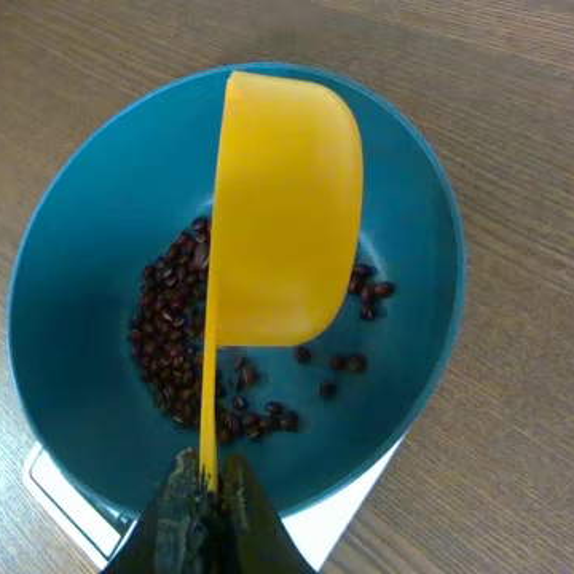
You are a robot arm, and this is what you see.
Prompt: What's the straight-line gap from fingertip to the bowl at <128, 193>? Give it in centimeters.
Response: 17.0 cm.

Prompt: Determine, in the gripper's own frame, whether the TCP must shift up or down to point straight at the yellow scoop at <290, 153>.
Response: Up.

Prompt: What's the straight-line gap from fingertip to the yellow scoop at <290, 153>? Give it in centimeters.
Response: 6.7 cm.

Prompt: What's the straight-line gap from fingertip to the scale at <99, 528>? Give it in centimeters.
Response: 19.1 cm.

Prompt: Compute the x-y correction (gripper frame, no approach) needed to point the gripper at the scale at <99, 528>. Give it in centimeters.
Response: 5.9 cm left, 14.5 cm down.

